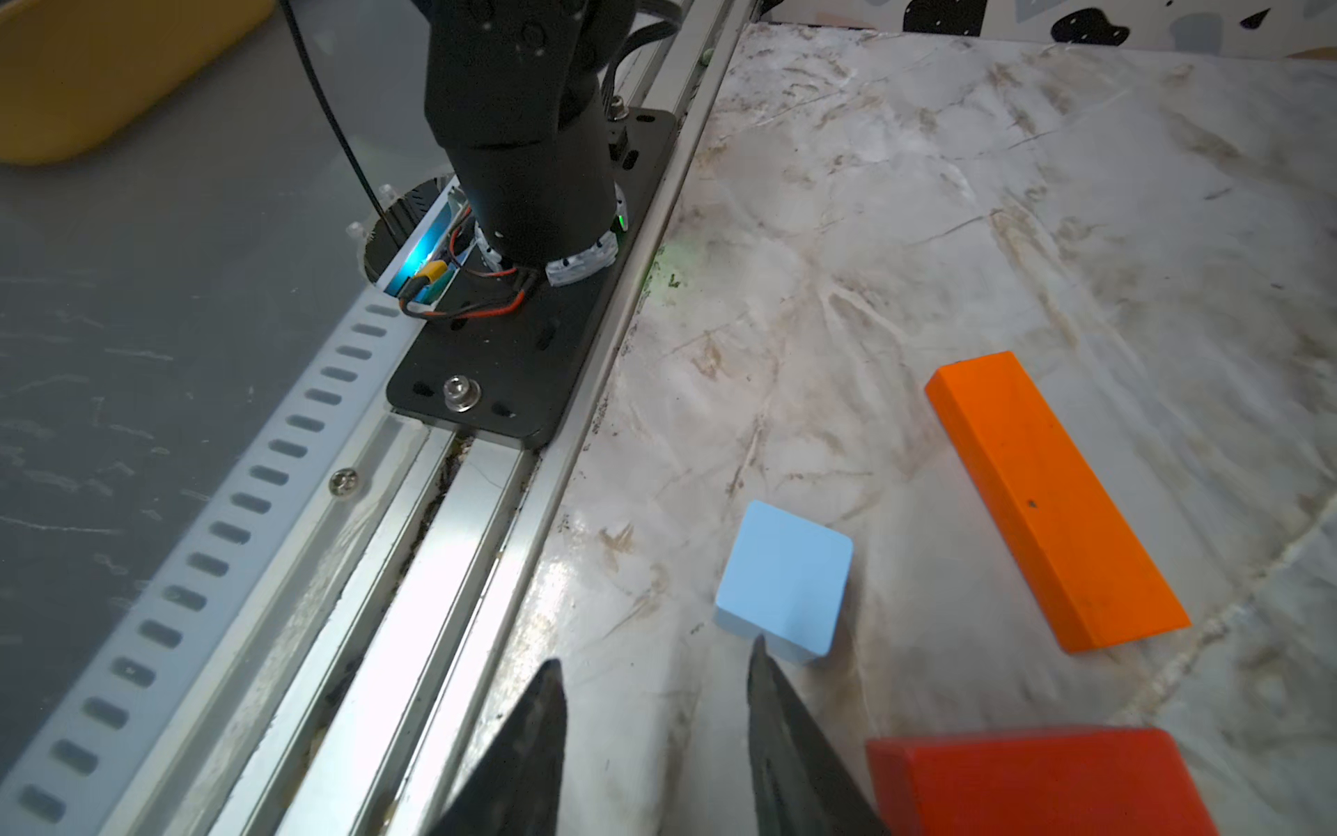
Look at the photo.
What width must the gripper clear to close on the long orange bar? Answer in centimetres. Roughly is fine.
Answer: 3
